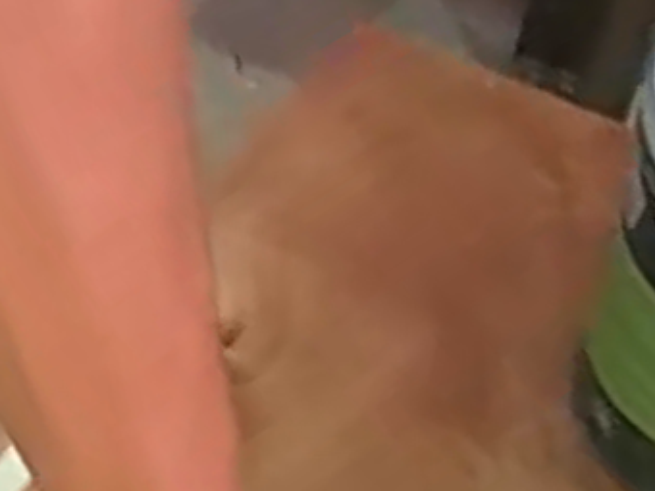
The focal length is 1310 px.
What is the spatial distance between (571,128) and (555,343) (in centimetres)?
19.4

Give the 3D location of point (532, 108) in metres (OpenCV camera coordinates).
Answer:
(0.144, -0.095, 0.921)

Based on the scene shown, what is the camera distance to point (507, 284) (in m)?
0.813

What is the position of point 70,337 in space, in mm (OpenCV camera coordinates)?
(-51, 19, 266)

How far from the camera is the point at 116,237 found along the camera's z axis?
25.3 cm

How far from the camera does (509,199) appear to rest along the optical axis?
0.875 metres

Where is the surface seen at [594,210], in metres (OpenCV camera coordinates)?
(0.165, -0.021, 0.808)

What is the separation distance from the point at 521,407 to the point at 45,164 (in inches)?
21.09

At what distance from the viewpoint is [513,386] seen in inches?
29.79

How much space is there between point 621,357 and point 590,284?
0.123 metres

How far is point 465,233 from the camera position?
2.886 ft

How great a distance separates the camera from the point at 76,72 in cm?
23.9

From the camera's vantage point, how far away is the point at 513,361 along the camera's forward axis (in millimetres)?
769

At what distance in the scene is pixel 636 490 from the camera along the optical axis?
69.4cm

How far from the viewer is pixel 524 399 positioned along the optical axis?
74.5 centimetres

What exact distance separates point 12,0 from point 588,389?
0.519m
